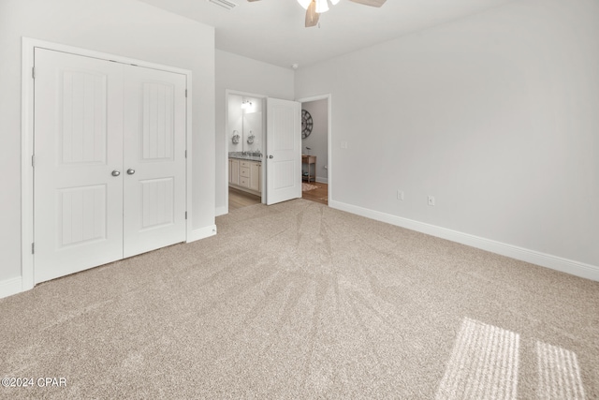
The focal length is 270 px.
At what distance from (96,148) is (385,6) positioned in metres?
3.29

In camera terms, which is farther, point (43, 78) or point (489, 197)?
point (489, 197)

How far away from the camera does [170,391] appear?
1.32 m

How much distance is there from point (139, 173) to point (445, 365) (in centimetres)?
309

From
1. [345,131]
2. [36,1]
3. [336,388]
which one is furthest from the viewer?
[345,131]

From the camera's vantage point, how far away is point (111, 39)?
2.62 m

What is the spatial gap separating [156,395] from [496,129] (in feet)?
12.3

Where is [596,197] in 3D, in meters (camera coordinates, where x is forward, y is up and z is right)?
(2.48, 0.03, 2.71)

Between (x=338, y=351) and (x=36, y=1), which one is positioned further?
(x=36, y=1)

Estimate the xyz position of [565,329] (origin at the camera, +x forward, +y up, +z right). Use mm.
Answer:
(1814, -861, 1775)

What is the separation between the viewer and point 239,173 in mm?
6578

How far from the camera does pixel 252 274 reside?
2545mm

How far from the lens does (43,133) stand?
7.52 ft

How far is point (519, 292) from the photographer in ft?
7.47

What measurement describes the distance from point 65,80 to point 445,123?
159 inches

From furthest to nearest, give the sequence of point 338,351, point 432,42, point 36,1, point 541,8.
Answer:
point 432,42
point 541,8
point 36,1
point 338,351

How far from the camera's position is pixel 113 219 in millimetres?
2732

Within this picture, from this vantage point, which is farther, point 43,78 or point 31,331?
point 43,78

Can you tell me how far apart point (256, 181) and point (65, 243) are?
3725mm

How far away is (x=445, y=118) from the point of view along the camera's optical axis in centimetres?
346

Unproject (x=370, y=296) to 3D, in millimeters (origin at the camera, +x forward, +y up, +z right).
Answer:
(2176, -771, 565)

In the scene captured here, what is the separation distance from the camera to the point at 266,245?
10.7ft

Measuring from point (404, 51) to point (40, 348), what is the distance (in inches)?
186
